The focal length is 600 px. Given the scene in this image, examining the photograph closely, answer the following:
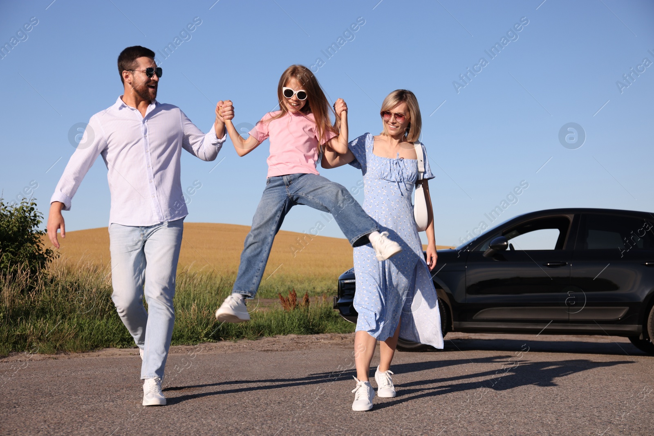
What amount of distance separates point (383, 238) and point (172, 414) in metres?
1.81

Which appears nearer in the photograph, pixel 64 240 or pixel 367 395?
pixel 367 395

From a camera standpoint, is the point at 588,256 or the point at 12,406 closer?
the point at 12,406

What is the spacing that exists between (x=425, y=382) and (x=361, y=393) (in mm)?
1421

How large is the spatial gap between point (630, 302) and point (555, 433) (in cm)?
433

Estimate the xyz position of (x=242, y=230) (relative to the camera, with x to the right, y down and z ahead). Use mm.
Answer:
(-8754, 1272, 61719)

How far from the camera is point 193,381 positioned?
5.27 meters

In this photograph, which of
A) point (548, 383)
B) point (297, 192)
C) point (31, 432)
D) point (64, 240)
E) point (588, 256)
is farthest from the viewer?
point (64, 240)

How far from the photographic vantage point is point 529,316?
7371mm

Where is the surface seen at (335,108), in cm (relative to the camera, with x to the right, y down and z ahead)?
(6, -80, 434)

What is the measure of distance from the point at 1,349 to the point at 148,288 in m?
4.30

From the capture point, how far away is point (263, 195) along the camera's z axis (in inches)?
163

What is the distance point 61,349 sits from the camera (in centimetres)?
770

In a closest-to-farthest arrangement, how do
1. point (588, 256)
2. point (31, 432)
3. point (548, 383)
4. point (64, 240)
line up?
point (31, 432), point (548, 383), point (588, 256), point (64, 240)

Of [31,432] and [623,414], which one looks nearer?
[31,432]

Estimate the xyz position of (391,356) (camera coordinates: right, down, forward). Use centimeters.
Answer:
(50, 107, 459)

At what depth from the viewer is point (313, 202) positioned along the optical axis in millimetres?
4023

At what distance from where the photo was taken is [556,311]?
7301mm

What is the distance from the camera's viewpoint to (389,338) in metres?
4.64

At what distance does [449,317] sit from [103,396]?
4.53m

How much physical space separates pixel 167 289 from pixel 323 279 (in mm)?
24686

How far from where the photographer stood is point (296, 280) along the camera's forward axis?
90.9 ft

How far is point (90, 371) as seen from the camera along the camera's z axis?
580 centimetres
